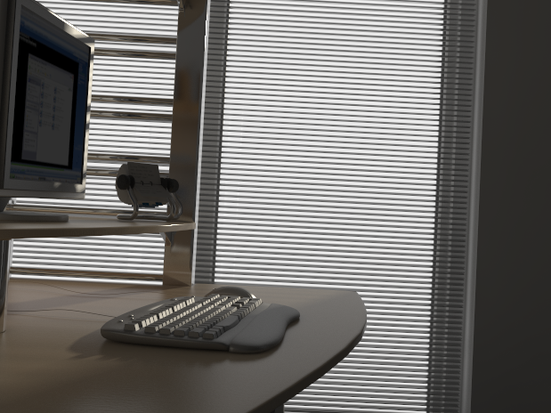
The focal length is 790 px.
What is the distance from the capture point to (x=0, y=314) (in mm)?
1200

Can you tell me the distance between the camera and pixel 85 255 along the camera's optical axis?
290 centimetres

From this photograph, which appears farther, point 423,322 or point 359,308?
point 423,322

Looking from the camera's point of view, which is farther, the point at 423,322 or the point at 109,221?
the point at 423,322

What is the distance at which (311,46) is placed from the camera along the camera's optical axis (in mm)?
3015

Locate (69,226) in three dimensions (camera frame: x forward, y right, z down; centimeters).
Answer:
(137, -35, 3)

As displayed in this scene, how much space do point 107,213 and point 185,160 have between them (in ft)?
0.79

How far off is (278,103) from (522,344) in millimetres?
1258

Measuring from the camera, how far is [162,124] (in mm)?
3019

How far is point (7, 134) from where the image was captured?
1373mm

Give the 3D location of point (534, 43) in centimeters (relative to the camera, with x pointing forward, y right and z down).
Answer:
(283, 94, -59)

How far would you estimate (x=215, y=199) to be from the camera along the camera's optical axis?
291 cm

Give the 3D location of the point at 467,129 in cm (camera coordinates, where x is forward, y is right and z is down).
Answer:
(297, 73, -29)

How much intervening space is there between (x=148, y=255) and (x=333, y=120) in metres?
0.87

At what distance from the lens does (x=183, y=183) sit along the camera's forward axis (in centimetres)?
198

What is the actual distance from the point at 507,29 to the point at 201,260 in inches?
55.0

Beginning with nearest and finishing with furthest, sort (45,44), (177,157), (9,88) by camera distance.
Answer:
(9,88), (45,44), (177,157)

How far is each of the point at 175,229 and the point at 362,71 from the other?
1.49 m

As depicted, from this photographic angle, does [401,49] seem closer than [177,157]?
No

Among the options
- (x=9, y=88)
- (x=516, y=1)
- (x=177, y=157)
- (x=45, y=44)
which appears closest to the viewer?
(x=9, y=88)

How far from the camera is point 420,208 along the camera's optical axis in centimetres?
302

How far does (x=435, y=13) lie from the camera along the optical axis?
2.91m

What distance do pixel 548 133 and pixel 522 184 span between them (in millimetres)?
212
